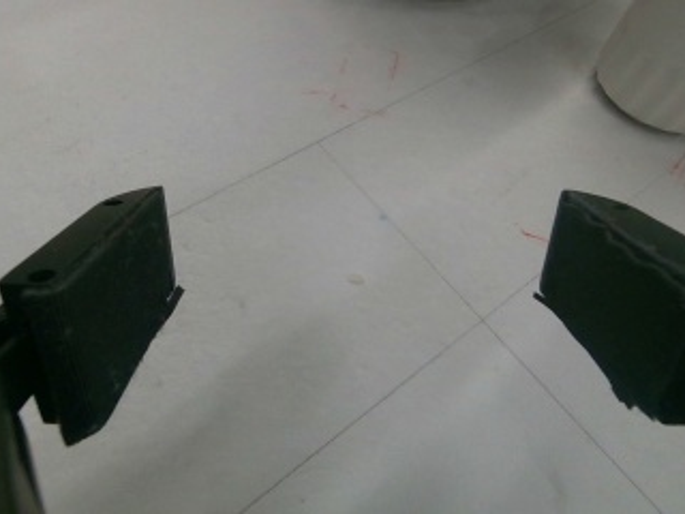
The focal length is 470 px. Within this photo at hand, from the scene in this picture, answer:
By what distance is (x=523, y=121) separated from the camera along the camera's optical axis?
0.203 m

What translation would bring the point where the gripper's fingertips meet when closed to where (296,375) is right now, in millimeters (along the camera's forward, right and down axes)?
(31, -15, 40)

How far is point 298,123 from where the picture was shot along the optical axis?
19.0 cm

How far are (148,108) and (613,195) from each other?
190 mm

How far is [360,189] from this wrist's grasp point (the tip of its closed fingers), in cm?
7.2

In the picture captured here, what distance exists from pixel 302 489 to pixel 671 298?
9.8 centimetres

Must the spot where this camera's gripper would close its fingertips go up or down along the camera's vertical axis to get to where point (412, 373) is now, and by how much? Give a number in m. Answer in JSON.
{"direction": "down", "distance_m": 0.040}

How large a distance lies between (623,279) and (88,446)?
13.3 cm

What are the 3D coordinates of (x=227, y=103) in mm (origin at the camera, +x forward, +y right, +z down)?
(191, -48, -64)

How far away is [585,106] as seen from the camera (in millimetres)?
211

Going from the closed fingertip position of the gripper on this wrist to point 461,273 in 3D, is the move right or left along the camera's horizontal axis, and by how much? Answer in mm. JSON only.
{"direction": "right", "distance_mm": 40}

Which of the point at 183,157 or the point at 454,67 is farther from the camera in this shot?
the point at 454,67

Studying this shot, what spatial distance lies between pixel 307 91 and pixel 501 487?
0.164 m

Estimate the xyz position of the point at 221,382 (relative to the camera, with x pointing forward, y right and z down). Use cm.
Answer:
(13.6, -3.6, 3.7)

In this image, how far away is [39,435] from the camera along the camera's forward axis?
0.122 m

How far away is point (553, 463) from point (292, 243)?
0.104m

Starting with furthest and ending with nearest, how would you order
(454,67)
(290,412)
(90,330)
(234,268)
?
(454,67), (234,268), (290,412), (90,330)

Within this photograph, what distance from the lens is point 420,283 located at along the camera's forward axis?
0.159 metres

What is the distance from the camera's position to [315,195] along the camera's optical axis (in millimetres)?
173

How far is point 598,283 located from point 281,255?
100 millimetres

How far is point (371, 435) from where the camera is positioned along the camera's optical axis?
0.133 metres

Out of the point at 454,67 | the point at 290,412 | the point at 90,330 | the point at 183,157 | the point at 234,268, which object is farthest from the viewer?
the point at 454,67

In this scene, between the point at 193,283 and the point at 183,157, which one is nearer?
the point at 193,283

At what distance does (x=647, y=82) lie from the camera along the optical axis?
0.189 metres

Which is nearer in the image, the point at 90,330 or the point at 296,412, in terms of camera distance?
the point at 90,330

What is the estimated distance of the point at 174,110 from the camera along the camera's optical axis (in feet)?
0.611

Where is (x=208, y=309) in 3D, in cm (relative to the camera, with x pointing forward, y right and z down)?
(14.6, -4.3, 1.7)
